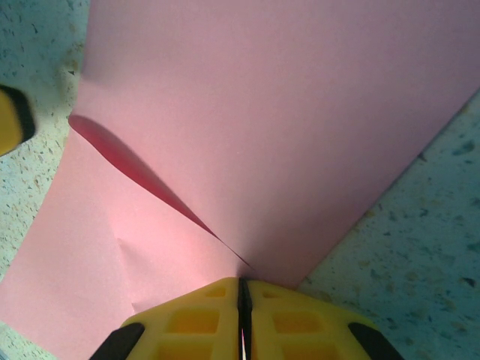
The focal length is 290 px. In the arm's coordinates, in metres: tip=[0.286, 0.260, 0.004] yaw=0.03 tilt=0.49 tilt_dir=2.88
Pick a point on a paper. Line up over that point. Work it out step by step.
Paper: at (264, 119)
Going straight down, the gripper lands at: (245, 292)
Offset right in the picture ≈ 0.007 m
Offset up in the picture ≈ 0.055 m
Picture right, in the arm's axes = (cos(yaw), sin(yaw)) = (cos(0.03), sin(0.03)) = (1.000, 0.030)
Picture up, in the arm's axes = (-sin(yaw), cos(yaw)) = (-0.030, 1.000)
Move = offset right · picture right + offset up · picture up = 0.007 · (1.000, 0.030) + 0.055 · (-0.030, 1.000) = (0.005, 0.055) m
New position = tip + move = (0.286, 0.260) + (0.005, 0.055) = (0.291, 0.315) m
Length of the move = √(0.005² + 0.055²) = 0.055 m
Lined up before moving (within 0.02 m)? 0.055 ≥ 0.02, so no
